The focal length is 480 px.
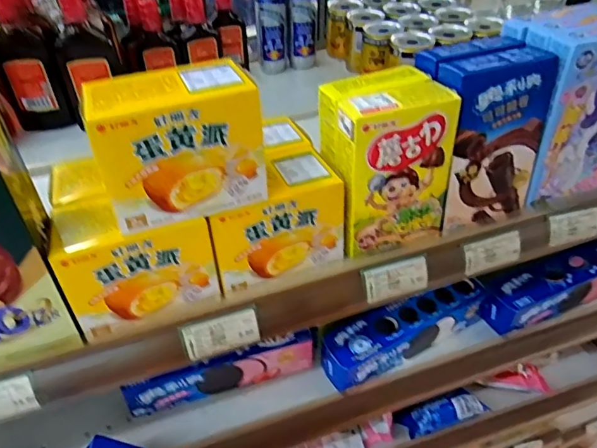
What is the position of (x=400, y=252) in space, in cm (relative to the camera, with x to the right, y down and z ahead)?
(8.9, 2.5, 42.5)

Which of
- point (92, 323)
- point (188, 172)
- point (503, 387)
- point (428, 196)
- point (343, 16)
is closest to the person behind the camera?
point (188, 172)

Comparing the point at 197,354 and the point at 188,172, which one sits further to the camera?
the point at 197,354

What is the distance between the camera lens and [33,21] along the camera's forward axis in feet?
2.16

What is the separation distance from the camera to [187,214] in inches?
13.09

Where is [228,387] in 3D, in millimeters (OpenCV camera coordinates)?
(-80, 186, 543)

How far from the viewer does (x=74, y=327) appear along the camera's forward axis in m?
0.35

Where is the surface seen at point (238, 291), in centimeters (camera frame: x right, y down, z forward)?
(-4.9, 5.5, 39.0)

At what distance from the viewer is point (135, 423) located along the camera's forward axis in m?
0.52

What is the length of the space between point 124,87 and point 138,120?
0.04 m

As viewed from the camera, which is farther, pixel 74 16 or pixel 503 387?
pixel 503 387

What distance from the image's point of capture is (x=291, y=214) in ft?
1.21

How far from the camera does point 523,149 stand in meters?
0.42

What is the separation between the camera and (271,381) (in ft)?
1.82

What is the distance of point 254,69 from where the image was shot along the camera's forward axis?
0.86m

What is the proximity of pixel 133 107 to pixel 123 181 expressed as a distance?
0.158 feet

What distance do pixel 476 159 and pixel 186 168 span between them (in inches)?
9.44

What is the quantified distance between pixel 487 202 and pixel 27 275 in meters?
0.38

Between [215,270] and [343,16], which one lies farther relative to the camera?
[343,16]

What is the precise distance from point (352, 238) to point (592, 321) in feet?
1.48

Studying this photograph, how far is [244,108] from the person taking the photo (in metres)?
0.30

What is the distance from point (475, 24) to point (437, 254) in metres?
0.47

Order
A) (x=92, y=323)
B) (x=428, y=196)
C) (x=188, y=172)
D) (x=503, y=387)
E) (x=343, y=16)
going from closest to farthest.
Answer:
(x=188, y=172), (x=92, y=323), (x=428, y=196), (x=503, y=387), (x=343, y=16)
